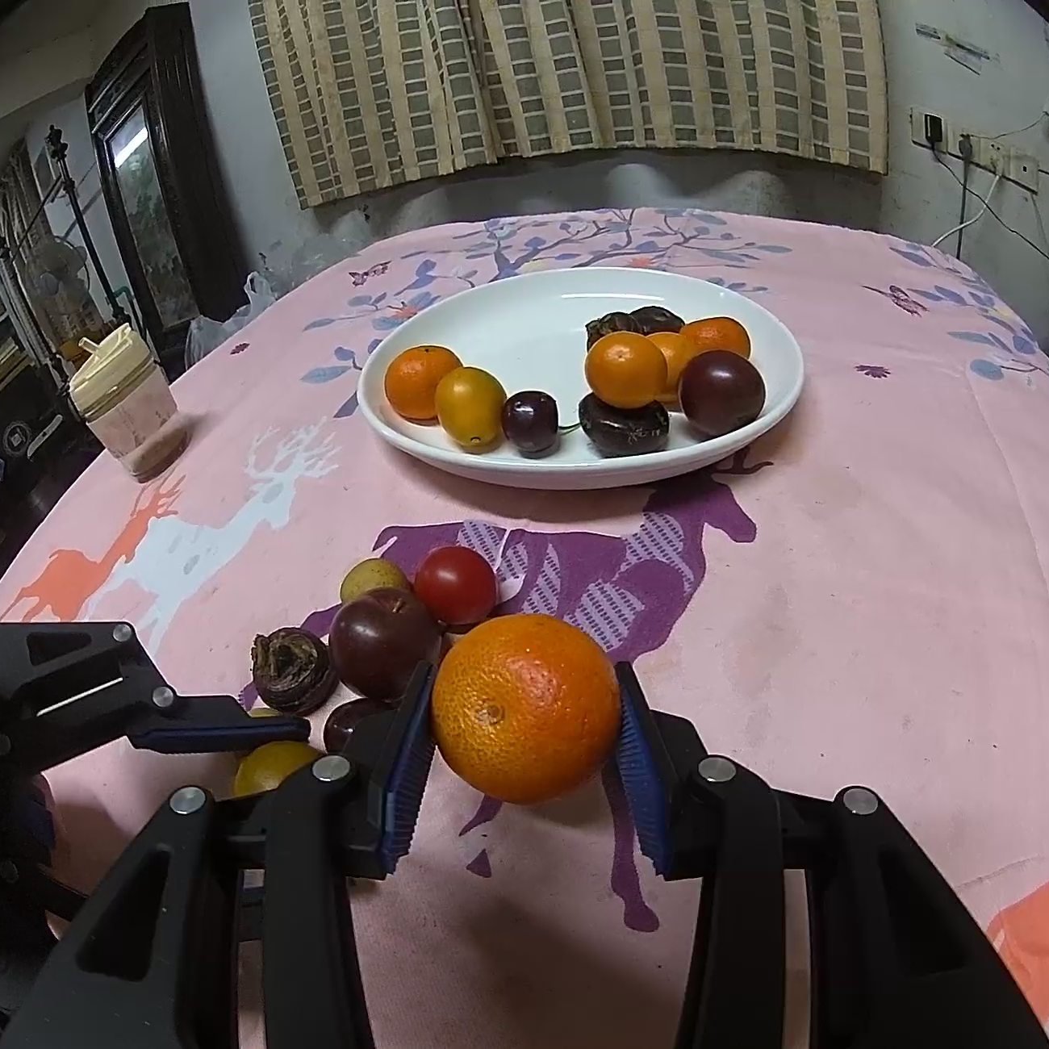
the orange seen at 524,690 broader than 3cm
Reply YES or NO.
YES

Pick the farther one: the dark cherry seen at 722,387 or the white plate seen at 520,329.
white plate

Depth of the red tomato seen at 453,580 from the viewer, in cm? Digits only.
17.4

